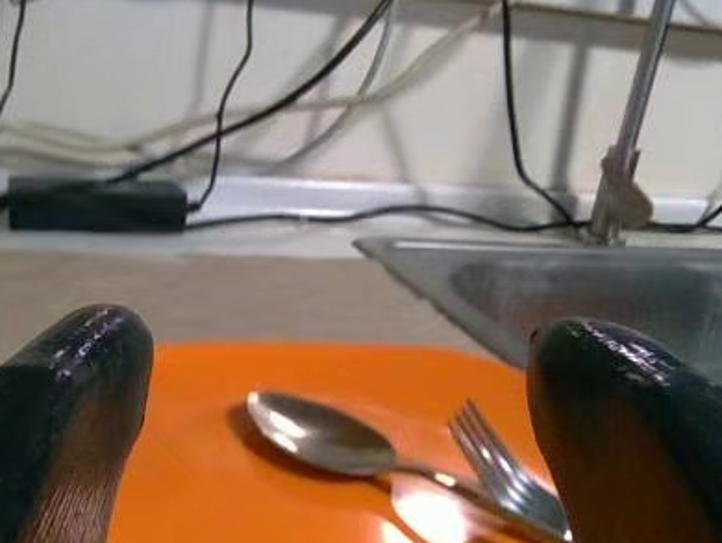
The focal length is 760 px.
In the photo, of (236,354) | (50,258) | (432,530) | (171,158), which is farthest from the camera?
(171,158)

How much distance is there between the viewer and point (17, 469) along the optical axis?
6.0 cm

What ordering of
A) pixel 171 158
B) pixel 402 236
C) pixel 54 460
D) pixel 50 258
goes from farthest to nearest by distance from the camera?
pixel 402 236
pixel 171 158
pixel 50 258
pixel 54 460

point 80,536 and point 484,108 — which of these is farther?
point 484,108

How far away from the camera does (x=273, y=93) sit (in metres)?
0.637

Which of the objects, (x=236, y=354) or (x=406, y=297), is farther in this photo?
(x=406, y=297)

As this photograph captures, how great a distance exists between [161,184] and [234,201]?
0.230 ft

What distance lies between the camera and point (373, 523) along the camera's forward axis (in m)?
0.240

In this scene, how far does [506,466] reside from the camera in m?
0.253

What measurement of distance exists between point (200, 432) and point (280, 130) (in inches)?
16.60

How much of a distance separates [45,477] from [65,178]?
0.550m

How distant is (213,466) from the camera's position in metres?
0.258

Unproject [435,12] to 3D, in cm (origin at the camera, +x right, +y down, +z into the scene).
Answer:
(6.4, -22.7, 67.1)

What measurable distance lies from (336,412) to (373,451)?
2.6cm

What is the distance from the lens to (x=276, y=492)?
249mm

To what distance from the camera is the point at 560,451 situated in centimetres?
9.7

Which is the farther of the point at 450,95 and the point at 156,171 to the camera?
the point at 450,95

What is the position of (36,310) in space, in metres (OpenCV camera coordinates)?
(-0.179, 0.022, 0.395)

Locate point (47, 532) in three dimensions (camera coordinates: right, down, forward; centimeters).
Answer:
(-2.7, 2.3, 6.2)

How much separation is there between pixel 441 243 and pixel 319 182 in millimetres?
126

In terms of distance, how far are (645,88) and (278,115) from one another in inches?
12.87

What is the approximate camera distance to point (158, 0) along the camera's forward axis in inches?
22.77

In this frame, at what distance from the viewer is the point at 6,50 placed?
1.803 feet
